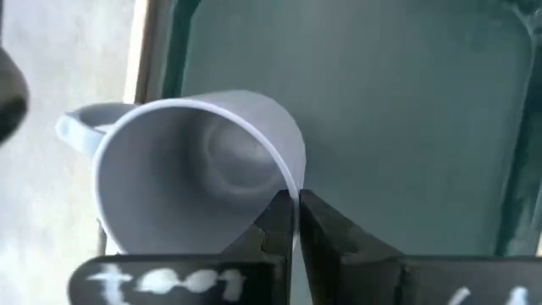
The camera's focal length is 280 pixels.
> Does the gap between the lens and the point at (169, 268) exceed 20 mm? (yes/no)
yes
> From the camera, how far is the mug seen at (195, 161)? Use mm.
173 mm
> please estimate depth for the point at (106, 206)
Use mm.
117 mm
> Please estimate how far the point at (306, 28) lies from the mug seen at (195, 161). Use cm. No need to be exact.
17 cm
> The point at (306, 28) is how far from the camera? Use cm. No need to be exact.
26 cm
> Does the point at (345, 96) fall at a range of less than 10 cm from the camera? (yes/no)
no
